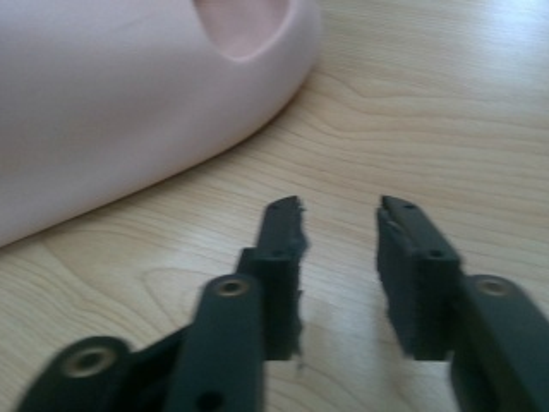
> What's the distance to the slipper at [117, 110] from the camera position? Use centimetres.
14.5 cm.
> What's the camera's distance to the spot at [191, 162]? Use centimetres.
16.9 cm.
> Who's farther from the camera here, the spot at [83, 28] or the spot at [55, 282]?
The spot at [55, 282], I'd say.
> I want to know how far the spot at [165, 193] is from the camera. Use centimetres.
I'd estimate 17.1 cm.
